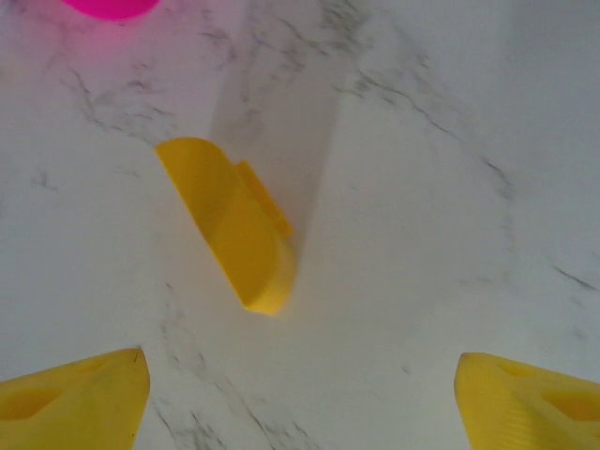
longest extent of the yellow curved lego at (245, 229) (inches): 2.5
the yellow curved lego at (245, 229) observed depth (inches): 4.3
